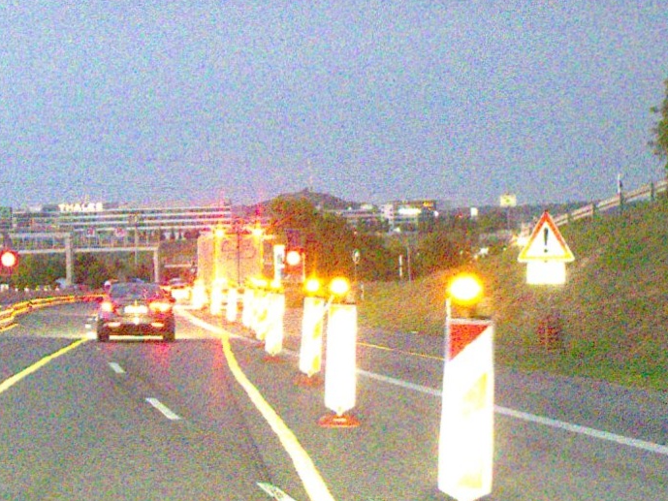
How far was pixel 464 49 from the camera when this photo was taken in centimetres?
2047

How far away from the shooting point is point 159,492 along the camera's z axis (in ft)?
75.0

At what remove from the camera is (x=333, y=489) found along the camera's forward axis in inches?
918

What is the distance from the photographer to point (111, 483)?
2404cm

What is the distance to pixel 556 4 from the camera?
66.8 ft

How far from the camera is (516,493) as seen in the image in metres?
23.1

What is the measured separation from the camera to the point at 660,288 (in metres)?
79.2
